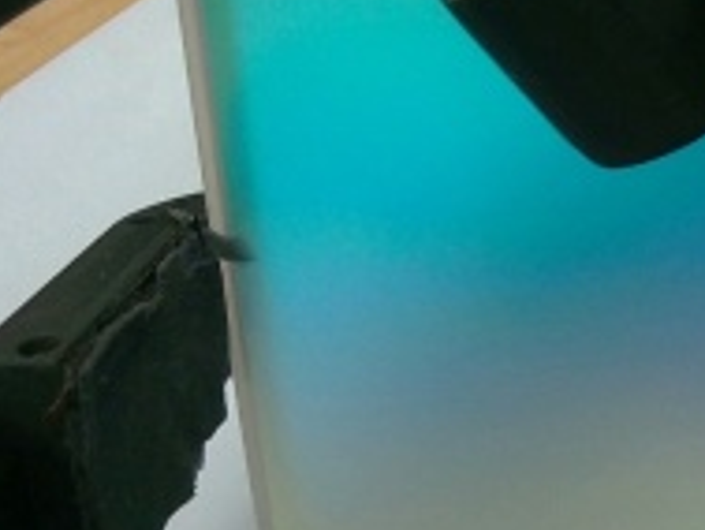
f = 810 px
**Question:** distance camera the case at pixel x=497, y=233
[cm]
**Answer:** 9

**Question:** is the point at x=292, y=457 further away than 20 centimeters from cam
Yes or no?
**Answer:** No

**Question:** Figure out whether the point at x=442, y=24 or the point at x=438, y=360 is nearer the camera.
**Answer:** point at x=442, y=24

**Question:** What's the distance from my viewpoint to the point at x=471, y=125 in cm?
**Answer:** 8

**Question:** depth check: the point at x=665, y=98 beyond the point at x=266, y=322? Yes or no?
**Answer:** No

**Question:** Let me know the depth of the point at x=87, y=446. [cm]
**Answer:** 7

